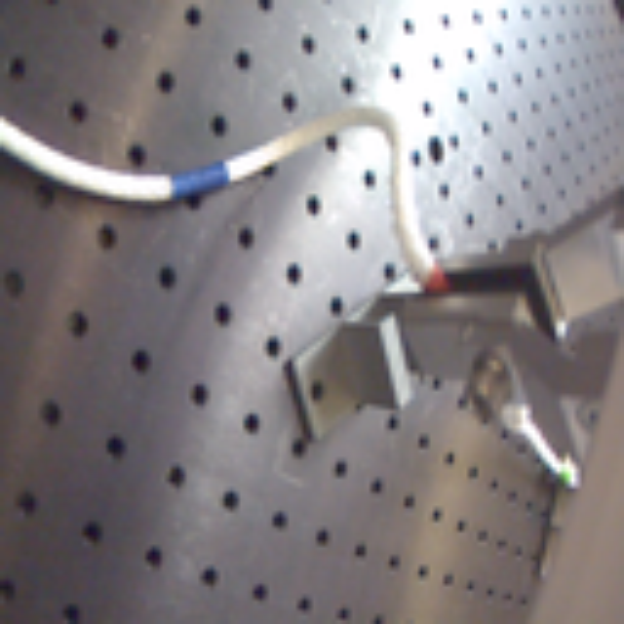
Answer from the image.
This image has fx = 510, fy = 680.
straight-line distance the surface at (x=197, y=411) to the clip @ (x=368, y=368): 0.073 meters
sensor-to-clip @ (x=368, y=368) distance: 0.217 meters
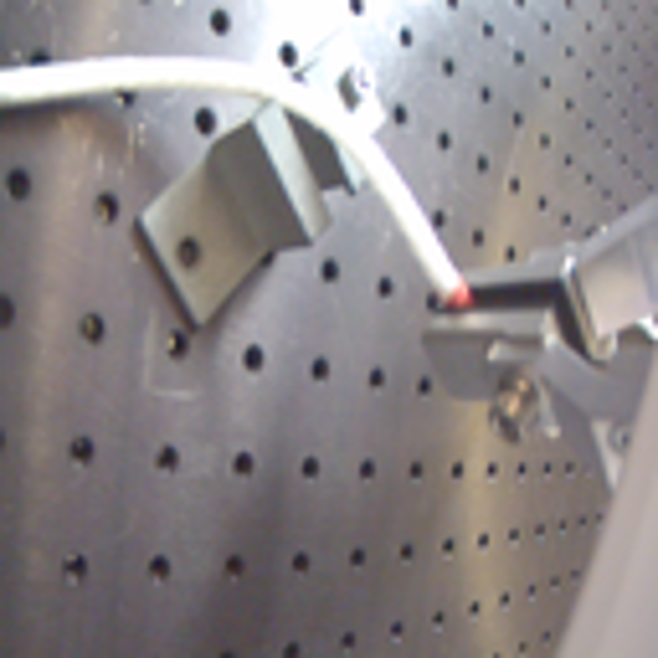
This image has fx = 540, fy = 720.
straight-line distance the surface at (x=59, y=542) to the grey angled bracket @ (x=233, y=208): 0.086 meters
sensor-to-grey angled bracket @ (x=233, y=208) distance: 0.153 meters
